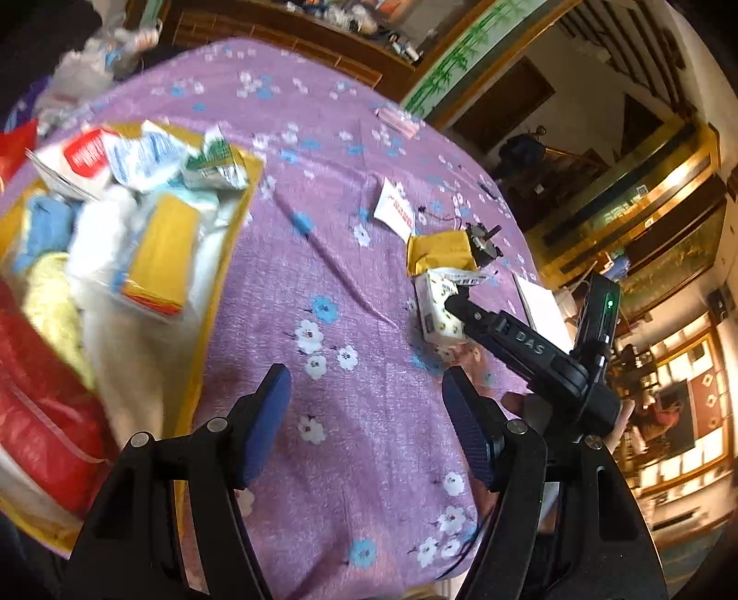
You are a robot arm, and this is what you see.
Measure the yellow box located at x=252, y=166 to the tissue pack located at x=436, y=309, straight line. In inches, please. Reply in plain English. I get 8.5 in.
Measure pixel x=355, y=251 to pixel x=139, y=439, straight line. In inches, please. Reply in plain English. I get 9.6 in.
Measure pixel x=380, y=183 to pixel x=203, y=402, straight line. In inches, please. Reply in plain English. I get 12.4 in.
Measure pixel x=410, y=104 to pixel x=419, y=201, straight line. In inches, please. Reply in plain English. I get 45.2 in.
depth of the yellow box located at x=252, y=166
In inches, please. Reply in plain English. Maybe 8.1 in.
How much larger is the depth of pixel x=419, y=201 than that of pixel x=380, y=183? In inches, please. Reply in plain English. 2.1 in farther.
